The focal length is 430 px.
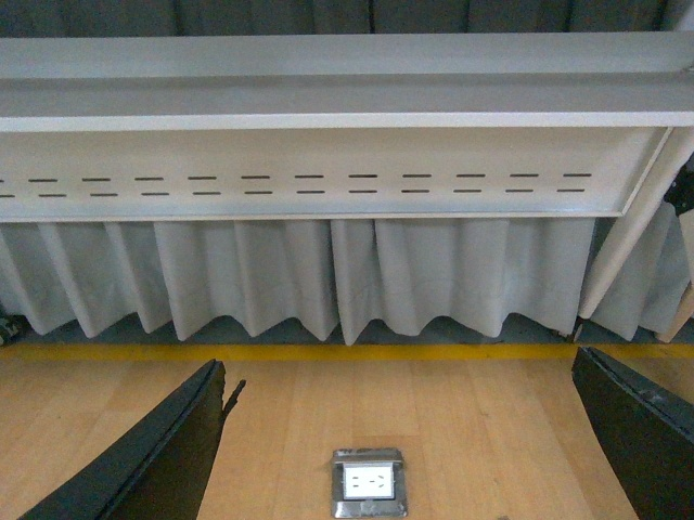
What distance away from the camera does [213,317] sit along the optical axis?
3.178 ft

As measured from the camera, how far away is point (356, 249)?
827 mm

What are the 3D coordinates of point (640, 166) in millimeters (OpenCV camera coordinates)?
(477, -161, 696)

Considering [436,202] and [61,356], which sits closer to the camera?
[436,202]

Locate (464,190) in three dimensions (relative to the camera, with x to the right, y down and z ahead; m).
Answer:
(0.203, -0.130, 0.748)

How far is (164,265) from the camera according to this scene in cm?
83.5

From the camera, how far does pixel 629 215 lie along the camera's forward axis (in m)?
0.751

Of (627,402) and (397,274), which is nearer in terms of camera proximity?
(627,402)

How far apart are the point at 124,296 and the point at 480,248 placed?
760 mm

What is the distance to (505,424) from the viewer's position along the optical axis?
0.796 meters

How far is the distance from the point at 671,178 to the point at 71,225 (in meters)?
1.081

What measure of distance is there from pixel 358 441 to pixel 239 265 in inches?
16.24

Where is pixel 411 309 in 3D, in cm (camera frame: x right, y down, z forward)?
(13.3, 9.1, 89.7)

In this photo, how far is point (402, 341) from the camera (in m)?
1.002

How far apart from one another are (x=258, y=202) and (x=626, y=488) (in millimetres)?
727

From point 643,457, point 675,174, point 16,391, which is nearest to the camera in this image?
point 643,457

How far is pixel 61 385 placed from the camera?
0.901 meters

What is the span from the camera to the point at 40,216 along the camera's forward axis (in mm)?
775

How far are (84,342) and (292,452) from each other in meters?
0.616

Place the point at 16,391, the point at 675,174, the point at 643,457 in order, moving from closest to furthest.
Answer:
the point at 643,457 < the point at 675,174 < the point at 16,391

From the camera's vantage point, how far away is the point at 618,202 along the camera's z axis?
0.738 meters

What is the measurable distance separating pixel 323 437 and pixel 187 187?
50.3 cm

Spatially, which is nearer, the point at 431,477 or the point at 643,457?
the point at 643,457
